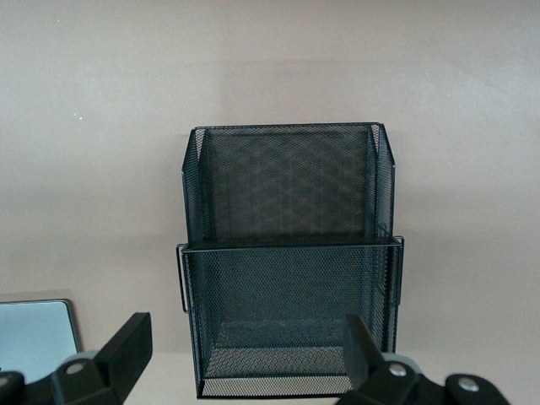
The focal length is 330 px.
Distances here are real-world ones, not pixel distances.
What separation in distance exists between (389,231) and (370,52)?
0.257 metres

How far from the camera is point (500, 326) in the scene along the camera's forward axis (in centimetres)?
54.7

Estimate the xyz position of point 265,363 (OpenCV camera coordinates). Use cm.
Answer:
(-0.9, 22.2, 45.3)

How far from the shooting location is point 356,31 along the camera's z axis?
1.489 feet

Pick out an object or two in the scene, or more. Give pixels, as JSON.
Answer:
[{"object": "mesh basket", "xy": [287, 180]}]

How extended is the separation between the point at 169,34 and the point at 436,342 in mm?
650

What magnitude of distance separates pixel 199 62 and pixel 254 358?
1.415 ft

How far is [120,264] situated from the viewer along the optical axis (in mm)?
533

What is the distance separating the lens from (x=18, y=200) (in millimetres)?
512

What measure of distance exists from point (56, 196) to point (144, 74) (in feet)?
0.778

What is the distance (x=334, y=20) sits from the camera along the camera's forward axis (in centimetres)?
45.1

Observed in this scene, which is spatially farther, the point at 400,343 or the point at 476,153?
the point at 400,343

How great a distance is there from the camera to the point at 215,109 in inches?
18.87

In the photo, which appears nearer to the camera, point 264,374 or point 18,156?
point 264,374

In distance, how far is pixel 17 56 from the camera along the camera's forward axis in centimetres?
46.7

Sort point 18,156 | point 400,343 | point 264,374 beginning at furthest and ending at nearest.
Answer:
point 400,343 > point 18,156 > point 264,374

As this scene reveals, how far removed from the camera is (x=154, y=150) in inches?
19.42

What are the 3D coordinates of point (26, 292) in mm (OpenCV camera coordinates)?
(-415, 150, 546)
